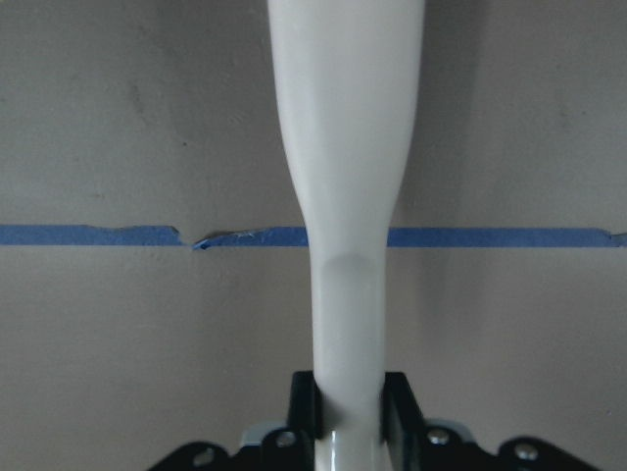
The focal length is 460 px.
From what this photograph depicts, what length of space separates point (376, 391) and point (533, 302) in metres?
0.12

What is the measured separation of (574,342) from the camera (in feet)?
0.77

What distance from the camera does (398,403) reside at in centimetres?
13.6

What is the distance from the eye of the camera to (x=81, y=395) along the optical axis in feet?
0.80

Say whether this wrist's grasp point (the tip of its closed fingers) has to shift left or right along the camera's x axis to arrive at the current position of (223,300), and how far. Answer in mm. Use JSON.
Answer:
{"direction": "left", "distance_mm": 55}

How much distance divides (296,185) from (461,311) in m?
0.12

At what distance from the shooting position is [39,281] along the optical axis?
207 millimetres

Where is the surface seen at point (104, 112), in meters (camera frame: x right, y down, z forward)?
(-0.079, -0.047, 0.171)

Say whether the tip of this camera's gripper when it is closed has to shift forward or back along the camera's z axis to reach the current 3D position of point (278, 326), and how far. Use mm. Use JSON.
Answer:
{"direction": "forward", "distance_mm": 62}

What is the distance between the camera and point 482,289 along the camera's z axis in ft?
0.70

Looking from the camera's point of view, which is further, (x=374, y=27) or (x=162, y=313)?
(x=162, y=313)

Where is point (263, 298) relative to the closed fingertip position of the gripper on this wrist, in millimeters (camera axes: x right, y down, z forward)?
(-37, -29, 54)

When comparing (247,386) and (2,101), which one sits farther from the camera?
(247,386)

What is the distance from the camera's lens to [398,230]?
197mm

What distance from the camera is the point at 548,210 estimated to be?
196 mm

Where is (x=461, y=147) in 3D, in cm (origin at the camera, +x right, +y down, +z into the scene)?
(5.8, -3.6, 18.1)

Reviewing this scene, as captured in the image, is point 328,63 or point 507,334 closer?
point 328,63

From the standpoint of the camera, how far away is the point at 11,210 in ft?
0.62

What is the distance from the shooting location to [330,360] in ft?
0.46

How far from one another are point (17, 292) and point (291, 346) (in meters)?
0.13

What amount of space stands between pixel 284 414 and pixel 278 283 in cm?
8.9

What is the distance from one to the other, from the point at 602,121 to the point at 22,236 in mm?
243

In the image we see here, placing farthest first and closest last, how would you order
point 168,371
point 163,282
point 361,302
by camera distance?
point 168,371 > point 163,282 > point 361,302

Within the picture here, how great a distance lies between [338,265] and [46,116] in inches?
4.96

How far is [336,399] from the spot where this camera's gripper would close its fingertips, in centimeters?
2.0

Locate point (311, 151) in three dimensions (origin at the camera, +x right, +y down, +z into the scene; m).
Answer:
(-0.001, -0.024, 0.128)

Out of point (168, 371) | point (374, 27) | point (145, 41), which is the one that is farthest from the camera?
point (168, 371)
